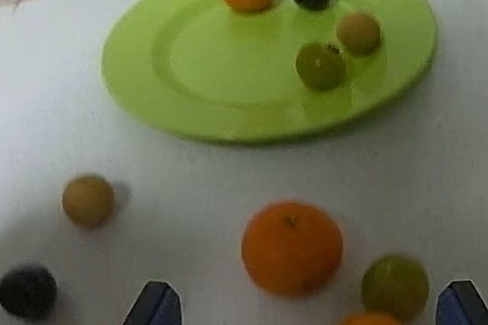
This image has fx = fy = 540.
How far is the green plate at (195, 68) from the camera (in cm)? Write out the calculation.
True span ≈ 21.1 cm
Opposite edges: (103, 74), (434, 19)
Apparent span = √((434 - 103)² + (74 - 19)²) = 336 px
Distance from the camera = focal length × true span / apparent span = 540 × 21.1 / 336 = 33.9 cm
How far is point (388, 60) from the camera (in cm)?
31.0
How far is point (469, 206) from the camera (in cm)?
24.7
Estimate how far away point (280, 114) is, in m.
0.28
